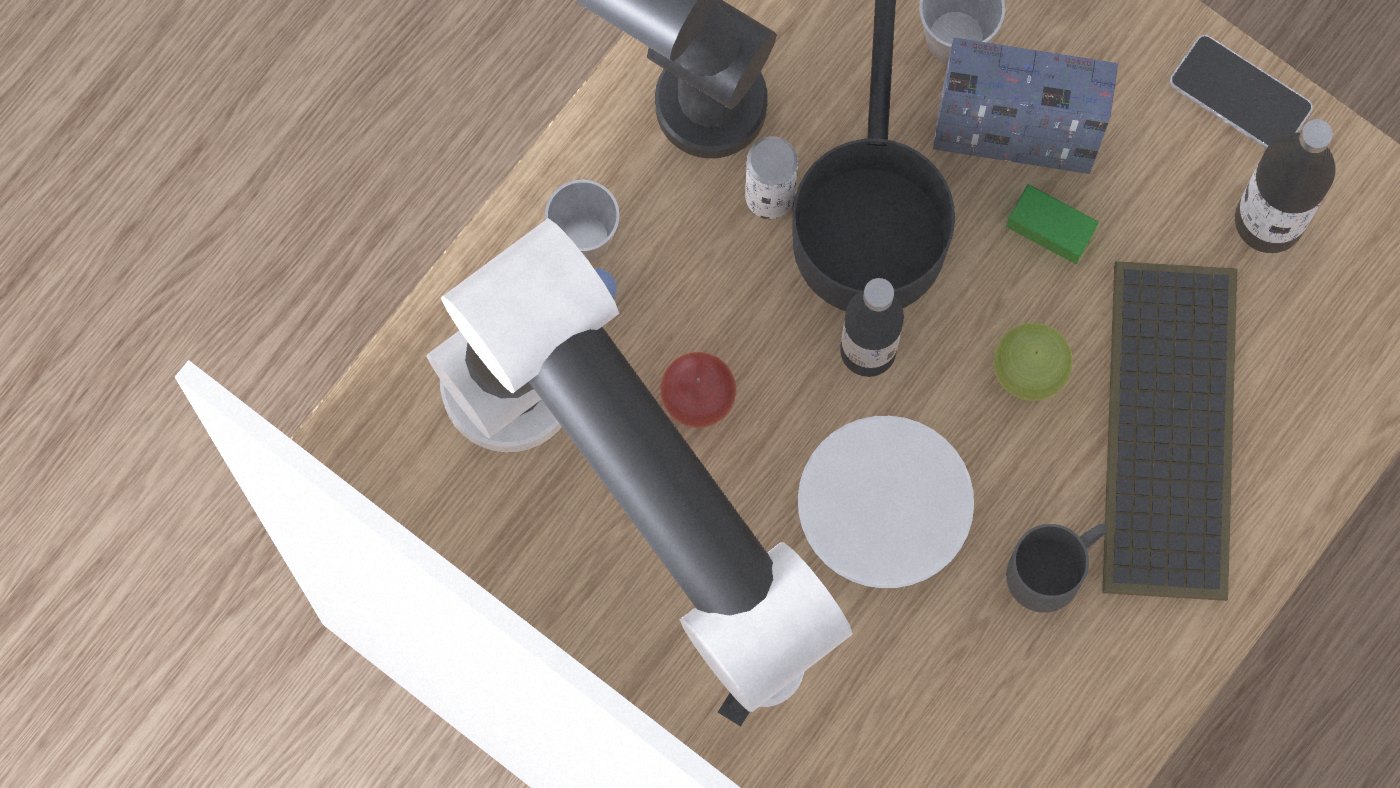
Operator: I'd like the distance from the camera to the surface at (1271, 193). Measure in metres.
Robot: 3.64 metres
Operator: Checking: how far is the mug seen at (1050, 566) from my camera right now? Measure in metres.
Robot: 3.73 metres
Operator: Which one is deeper in the image, the surface at (532, 117) or the pot seen at (873, 203)?
Robot: The surface at (532, 117)
